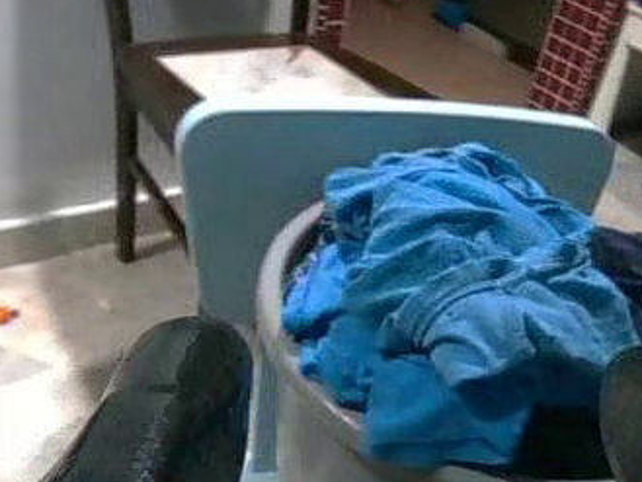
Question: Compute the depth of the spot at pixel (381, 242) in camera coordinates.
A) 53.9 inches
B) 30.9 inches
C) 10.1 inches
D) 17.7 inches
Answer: D

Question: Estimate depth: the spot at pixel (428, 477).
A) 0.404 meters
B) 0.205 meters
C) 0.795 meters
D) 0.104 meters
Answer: A

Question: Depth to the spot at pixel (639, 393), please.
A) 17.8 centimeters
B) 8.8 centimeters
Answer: B

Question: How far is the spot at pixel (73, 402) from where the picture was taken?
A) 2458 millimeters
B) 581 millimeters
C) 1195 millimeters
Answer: C

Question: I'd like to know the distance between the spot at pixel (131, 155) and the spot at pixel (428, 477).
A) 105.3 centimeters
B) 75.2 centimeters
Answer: A

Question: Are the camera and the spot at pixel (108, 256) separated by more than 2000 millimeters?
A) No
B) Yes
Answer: A

